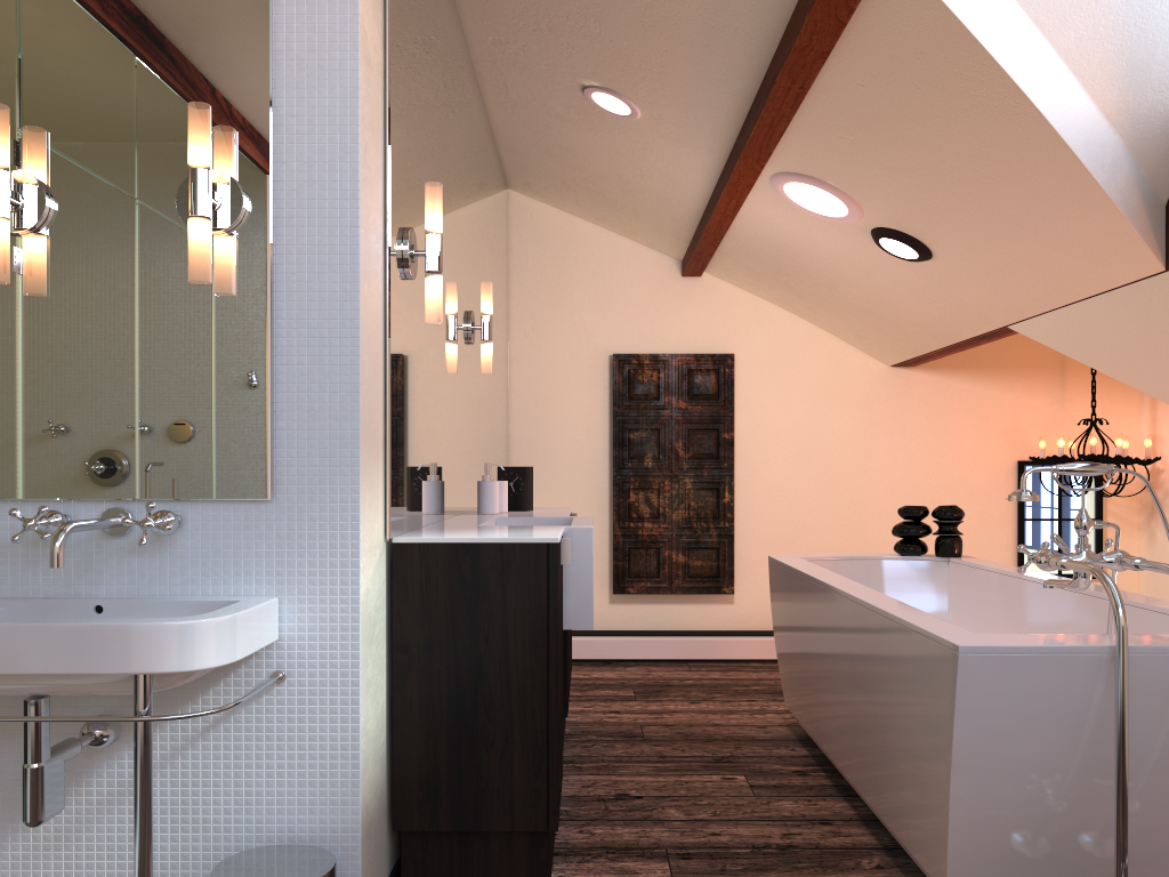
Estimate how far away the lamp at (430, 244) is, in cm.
239.3
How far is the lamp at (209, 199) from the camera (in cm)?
189.8
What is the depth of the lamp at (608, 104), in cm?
357.1
